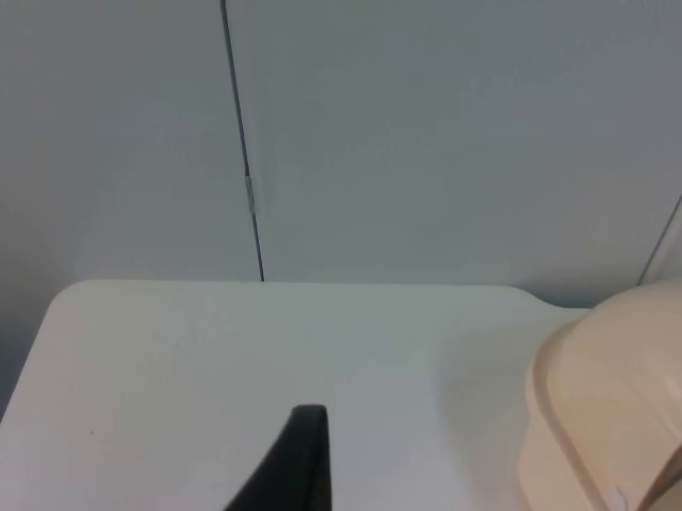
The distance between the lens and the surface at (x=67, y=186) is 0.604 m.
The real-world distance between the surface at (x=3, y=475) and the surface at (x=569, y=372) is approximately 0.463 m.
Depth comparison of the surface at (x=524, y=406) and the surface at (x=569, y=372): the farther is the surface at (x=524, y=406).
A string stretched from the surface at (x=79, y=327) to the surface at (x=524, y=406) would measure 0.443 m.
